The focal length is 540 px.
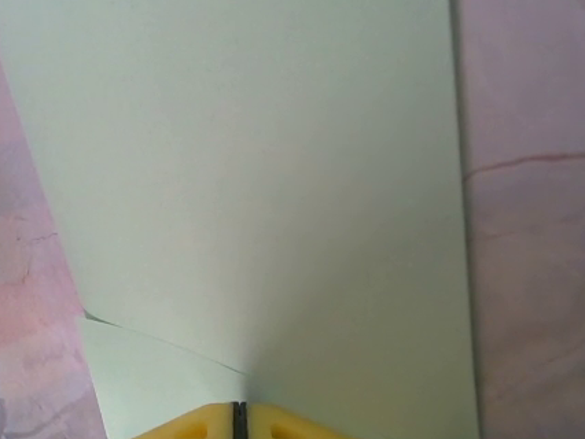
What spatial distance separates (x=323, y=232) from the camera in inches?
2.68

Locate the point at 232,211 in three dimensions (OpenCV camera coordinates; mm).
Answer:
(-9, -1, 79)

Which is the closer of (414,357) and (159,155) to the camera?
(414,357)

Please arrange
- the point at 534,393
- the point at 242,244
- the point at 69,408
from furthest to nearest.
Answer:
the point at 69,408 > the point at 242,244 > the point at 534,393

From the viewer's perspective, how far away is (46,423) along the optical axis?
21.2 centimetres

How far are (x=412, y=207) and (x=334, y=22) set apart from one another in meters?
0.021

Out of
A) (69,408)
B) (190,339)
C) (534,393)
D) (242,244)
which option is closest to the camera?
(534,393)

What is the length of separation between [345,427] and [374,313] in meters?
0.021

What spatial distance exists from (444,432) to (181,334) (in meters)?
0.054

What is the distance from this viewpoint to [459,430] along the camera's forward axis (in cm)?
6.3

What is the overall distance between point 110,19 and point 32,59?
0.037 metres

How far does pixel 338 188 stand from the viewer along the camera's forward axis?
0.210 feet

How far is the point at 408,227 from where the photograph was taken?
59mm

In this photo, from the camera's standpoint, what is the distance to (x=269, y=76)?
0.066m

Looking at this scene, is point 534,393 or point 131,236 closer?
point 534,393

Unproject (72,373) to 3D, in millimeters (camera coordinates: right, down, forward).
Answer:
(-69, 49, 162)

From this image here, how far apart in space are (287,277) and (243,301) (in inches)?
0.47

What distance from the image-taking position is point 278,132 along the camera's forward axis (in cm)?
6.8

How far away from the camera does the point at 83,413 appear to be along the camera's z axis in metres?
0.169

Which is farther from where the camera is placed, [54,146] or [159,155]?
[54,146]

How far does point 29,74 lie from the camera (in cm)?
11.5

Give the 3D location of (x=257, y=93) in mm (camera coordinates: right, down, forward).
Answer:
(-5, -16, 68)

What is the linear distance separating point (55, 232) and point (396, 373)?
0.101m
